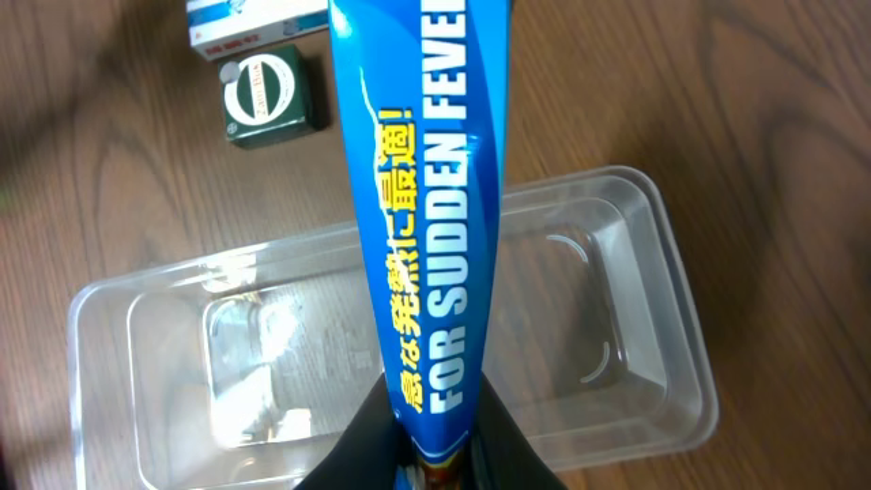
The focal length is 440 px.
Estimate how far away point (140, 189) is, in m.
0.36
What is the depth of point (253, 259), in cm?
24.3
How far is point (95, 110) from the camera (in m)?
0.37
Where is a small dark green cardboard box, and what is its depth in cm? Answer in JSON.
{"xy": [267, 95], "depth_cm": 32.4}
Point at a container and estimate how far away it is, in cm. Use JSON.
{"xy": [225, 355], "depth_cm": 33.0}
